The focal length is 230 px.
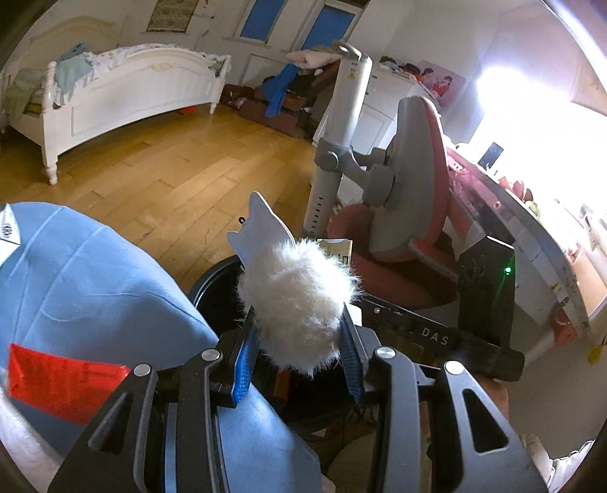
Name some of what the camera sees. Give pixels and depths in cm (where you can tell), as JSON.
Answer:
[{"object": "red-and-grey chair", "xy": [410, 197], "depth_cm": 44.0}, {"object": "wooden floor", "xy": [159, 167], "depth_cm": 116.3}, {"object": "black trash bin", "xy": [213, 283], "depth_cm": 31.0}, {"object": "red paper", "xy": [57, 379]}, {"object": "white bed", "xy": [125, 94]}, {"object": "fluffy white cat toy", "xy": [298, 299], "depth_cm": 10.7}]

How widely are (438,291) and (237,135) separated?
2.01 m

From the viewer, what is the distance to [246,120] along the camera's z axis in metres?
2.26

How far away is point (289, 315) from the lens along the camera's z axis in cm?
10.4

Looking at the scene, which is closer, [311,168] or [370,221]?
[370,221]

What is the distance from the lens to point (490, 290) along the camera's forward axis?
13.7cm

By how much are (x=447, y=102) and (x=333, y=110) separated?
2.13 meters

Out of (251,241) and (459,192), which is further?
(459,192)

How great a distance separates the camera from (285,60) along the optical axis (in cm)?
230.7

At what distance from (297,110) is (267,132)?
45.6 centimetres

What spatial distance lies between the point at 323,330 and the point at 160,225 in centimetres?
101.4

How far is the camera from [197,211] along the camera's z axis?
104.0 cm

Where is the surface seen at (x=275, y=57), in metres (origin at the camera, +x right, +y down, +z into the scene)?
(-0.307, -2.627, 2.306)

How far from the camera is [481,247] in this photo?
0.16 metres

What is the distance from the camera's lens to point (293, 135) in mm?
2366

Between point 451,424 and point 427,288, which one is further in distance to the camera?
point 427,288

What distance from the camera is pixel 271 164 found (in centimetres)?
167.0

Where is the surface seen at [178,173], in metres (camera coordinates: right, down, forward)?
(-0.698, -0.465, 1.185)
